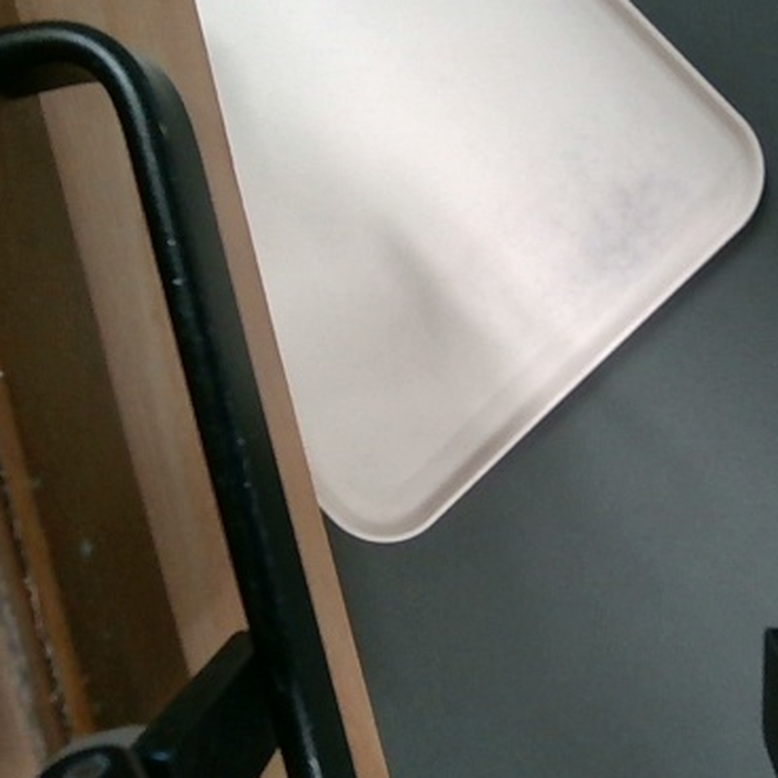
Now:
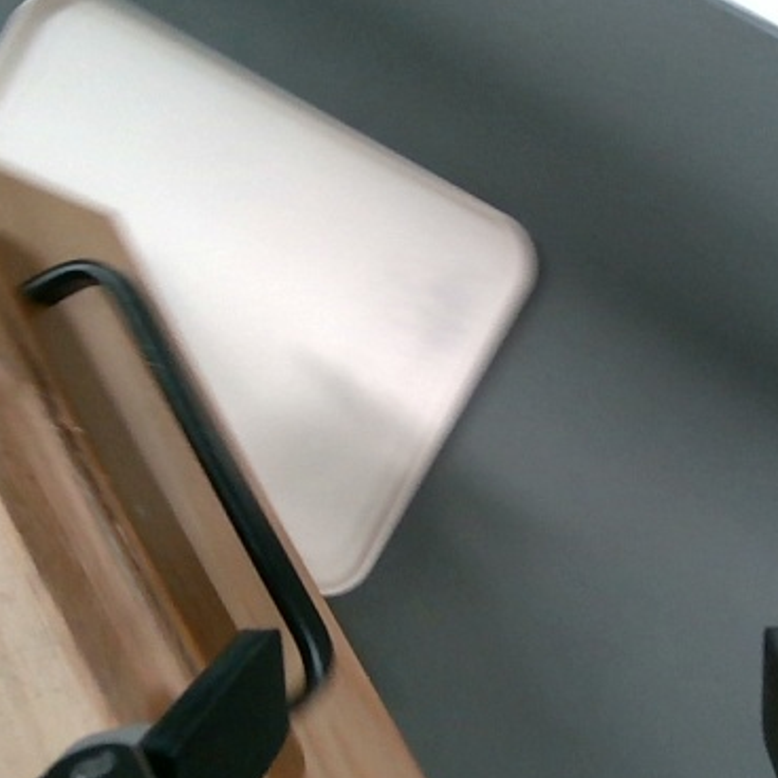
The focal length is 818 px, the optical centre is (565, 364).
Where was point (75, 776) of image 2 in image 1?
on the gripper
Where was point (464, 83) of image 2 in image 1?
out of view
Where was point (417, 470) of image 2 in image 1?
[521, 419]
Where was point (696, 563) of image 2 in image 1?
out of view
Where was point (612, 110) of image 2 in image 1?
out of view
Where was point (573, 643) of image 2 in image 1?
[650, 689]
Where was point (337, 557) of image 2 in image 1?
[397, 494]
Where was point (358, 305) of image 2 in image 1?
[508, 181]
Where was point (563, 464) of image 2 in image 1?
[710, 469]
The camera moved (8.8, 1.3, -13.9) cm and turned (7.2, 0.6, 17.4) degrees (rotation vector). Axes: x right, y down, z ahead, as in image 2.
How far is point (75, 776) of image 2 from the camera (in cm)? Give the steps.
Same point in image 1: it moves with the camera, so can't triangulate
Depth by eye ≈ 9.7 cm
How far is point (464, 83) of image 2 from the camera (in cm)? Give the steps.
Same point in image 1: out of view, so can't triangulate
Depth by eye ≈ 53.7 cm
